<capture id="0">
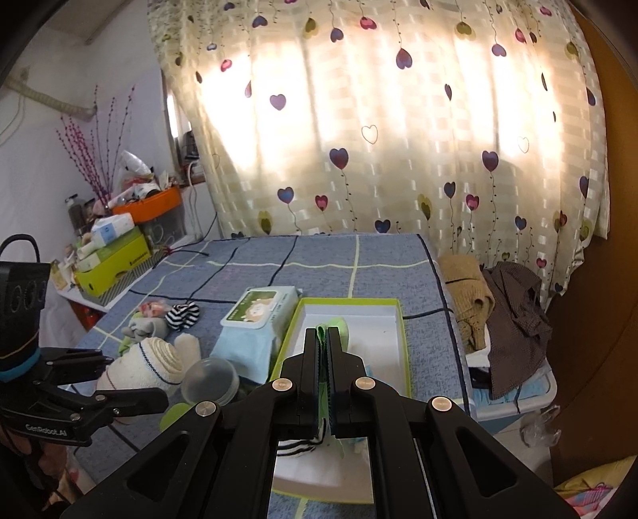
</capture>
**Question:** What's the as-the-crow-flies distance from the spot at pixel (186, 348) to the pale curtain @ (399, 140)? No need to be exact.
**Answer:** 672 mm

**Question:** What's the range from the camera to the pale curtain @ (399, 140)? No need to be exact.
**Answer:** 564 mm

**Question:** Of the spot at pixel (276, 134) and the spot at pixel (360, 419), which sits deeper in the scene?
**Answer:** the spot at pixel (276, 134)

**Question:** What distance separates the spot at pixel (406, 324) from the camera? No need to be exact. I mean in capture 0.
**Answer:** 356 mm

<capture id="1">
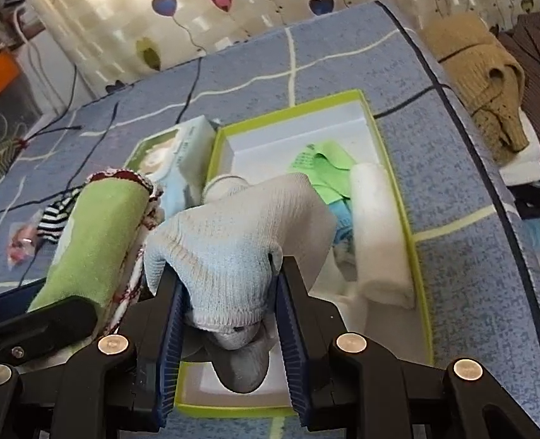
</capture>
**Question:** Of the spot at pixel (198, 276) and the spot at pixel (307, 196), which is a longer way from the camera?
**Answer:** the spot at pixel (307, 196)

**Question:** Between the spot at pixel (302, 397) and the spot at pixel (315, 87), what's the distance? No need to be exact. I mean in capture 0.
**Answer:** 731 mm

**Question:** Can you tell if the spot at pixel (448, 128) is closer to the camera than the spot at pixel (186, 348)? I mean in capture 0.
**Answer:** no

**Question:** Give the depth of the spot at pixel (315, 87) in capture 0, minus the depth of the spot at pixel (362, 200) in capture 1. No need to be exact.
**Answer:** 292 mm

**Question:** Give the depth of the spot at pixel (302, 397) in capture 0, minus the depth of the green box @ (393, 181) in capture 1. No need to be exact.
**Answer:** -192 mm

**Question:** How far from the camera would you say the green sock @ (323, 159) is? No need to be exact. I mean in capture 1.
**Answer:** 307 mm

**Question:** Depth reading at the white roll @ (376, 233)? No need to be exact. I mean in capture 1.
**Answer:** 236 mm

